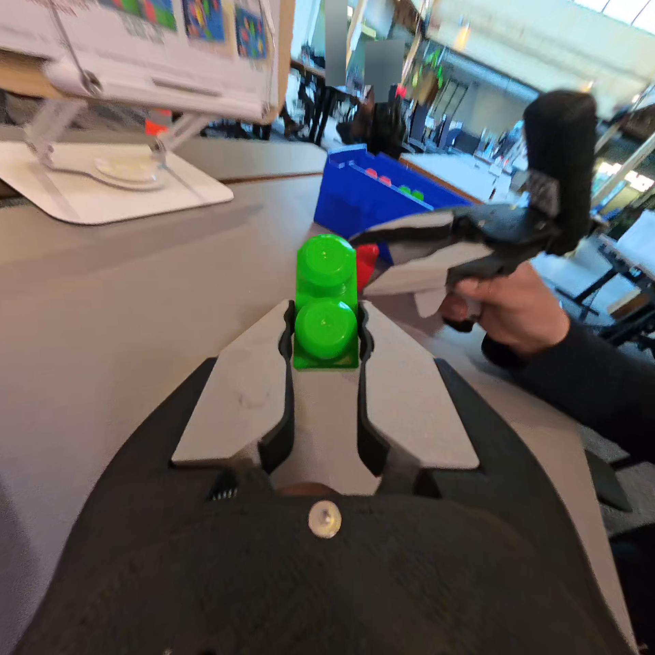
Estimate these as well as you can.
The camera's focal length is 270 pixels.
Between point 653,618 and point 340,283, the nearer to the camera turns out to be point 340,283.
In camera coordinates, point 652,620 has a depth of 10 inches.
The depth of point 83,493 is 5 inches.
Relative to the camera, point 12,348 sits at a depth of 7 inches.
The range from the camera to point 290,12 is 13 inches.
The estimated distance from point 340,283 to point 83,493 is 6 inches.
